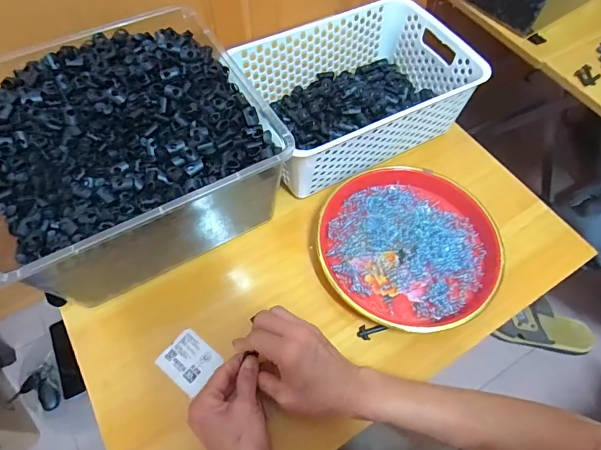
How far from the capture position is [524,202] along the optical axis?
0.571 metres

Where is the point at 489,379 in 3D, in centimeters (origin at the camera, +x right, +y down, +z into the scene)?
(44.5, 36.4, 96.6)

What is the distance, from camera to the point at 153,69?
481mm

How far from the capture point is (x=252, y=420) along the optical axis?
357 mm

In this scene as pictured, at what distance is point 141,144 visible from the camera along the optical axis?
1.513 feet

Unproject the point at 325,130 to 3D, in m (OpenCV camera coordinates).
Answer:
(0.035, -0.133, 0.573)

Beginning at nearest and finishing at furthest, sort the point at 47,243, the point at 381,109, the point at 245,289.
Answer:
the point at 47,243
the point at 245,289
the point at 381,109

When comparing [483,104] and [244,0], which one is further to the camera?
[483,104]

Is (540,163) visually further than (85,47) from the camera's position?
Yes

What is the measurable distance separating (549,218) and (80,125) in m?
0.592

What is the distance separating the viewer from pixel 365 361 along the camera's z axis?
0.451 m

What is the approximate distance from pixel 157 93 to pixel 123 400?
338mm

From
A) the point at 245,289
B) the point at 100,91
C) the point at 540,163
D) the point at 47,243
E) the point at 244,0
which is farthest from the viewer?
the point at 540,163

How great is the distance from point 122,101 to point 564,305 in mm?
1091

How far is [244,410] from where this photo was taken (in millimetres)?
361

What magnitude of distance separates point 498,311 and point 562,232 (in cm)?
16.3

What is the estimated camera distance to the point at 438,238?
1.665 ft

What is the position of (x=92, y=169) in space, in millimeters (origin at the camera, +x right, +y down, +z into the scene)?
(-228, -61, 454)

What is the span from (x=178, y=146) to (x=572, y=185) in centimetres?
126.2

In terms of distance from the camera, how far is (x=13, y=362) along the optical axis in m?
0.937

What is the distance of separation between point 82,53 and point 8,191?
19.2 centimetres

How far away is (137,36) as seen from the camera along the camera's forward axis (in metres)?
0.500

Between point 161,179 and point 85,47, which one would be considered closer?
point 161,179
